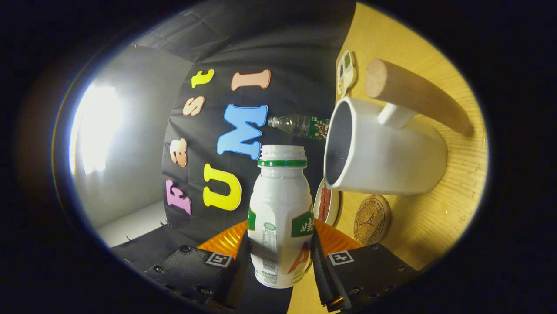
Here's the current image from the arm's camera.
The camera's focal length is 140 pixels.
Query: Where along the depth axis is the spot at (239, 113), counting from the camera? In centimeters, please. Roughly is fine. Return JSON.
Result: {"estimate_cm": 81}
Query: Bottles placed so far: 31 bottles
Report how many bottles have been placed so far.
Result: So far, 31 bottles have been placed.
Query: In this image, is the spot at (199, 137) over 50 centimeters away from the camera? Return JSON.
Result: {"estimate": true}
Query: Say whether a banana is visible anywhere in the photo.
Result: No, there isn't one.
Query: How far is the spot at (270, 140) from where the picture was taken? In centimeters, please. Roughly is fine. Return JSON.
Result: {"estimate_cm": 79}
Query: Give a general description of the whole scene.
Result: A gripper with orange fingers is at a white plastic bottle, seen through a wide fisheye lens. Nearby on a light wooden surface are a white mug with a wooden handle and some round flat items, with a clear bottle close by. Colorful letters are arranged on a black cloth, and a bright light shines at the left.
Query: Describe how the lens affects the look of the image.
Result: Strong fisheye distortion with dark corners.
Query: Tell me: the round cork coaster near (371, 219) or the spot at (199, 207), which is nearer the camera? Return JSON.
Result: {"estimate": "round cork coaster near (371, 219)"}
